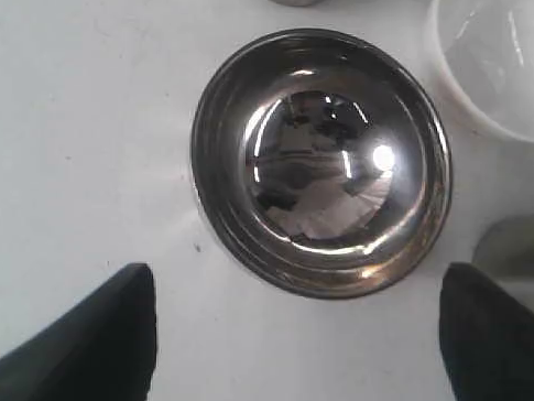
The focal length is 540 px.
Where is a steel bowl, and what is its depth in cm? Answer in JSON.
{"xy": [322, 153], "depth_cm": 27.5}
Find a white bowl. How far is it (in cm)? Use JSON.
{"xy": [518, 43], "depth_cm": 36.0}
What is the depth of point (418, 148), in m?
0.267
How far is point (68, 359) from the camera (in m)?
0.079
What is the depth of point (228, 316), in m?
0.265
